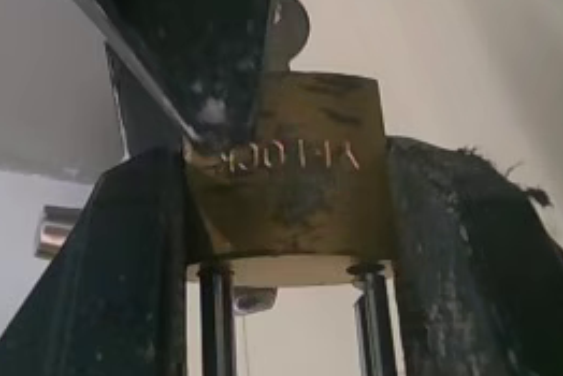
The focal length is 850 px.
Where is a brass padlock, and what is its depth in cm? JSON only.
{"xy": [291, 205], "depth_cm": 9.3}
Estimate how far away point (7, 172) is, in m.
0.805
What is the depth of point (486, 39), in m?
0.252
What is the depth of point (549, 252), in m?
0.070
